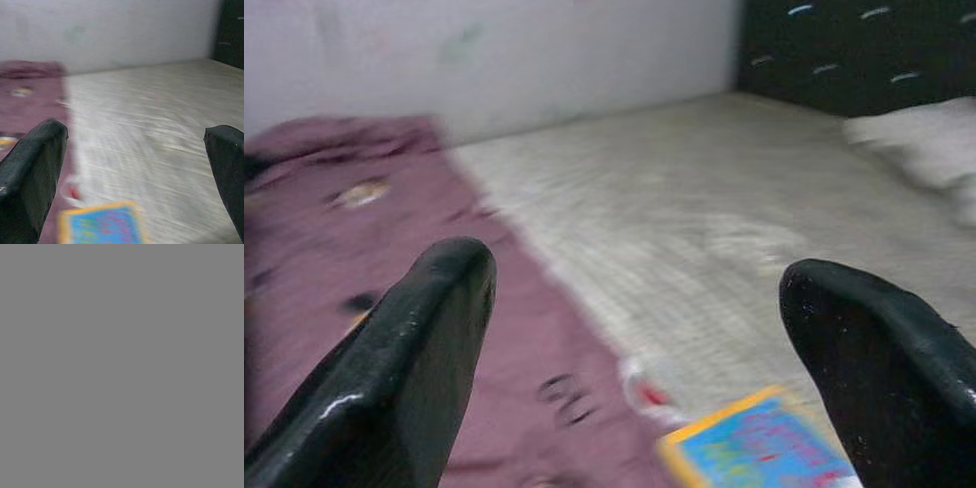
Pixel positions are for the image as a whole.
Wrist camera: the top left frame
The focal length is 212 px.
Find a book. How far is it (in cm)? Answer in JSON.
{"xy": [103, 229], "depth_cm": 47.6}
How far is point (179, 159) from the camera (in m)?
0.683
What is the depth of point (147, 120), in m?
0.897
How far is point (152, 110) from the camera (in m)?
0.968
